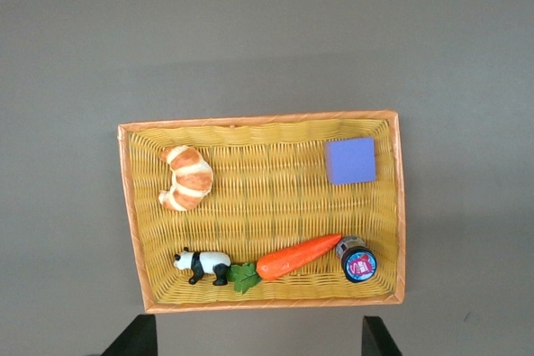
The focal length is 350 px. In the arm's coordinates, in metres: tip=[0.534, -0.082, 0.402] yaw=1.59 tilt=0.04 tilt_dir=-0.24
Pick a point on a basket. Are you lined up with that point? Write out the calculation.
Basket: at (273, 200)
Where the gripper would land: (277, 213)
Offset right in the picture ≈ -0.006 m
Offset up in the picture ≈ 0.021 m
Picture right, in the arm's axes = (cos(yaw), sin(yaw)) = (cos(1.59), sin(1.59)) = (-0.019, 1.000)
Picture up, in the arm's axes = (-sin(yaw), cos(yaw)) = (-1.000, -0.019)
Move = offset right × picture right + offset up × picture up = -0.006 × (-0.019, 1.000) + 0.021 × (-1.000, -0.019) = (-0.021, -0.006) m
New position = tip + move = (0.534, -0.082) + (-0.021, -0.006) = (0.513, -0.088) m
Length of the move = √((-0.021)² + (-0.006)²) = 0.022 m
Lined up (within 0.02 m)? 0.022 ≥ 0.02, so no
